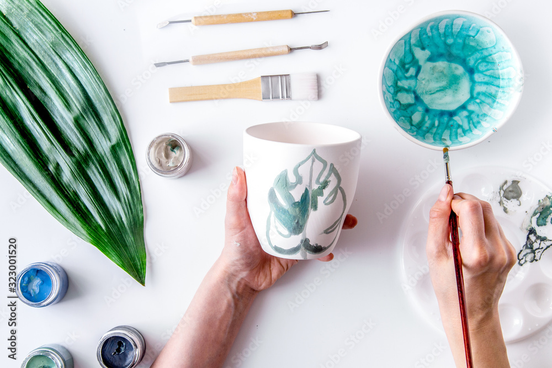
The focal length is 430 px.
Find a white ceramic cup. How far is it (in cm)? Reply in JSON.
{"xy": [300, 185], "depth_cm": 30.0}
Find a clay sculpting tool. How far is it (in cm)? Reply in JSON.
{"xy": [243, 54], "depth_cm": 40.6}
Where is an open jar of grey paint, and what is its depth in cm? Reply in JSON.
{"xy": [169, 155], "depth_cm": 40.9}
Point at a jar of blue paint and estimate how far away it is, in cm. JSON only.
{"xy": [42, 284], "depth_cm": 41.3}
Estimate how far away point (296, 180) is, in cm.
29.9
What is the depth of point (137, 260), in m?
0.417
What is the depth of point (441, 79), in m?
0.391
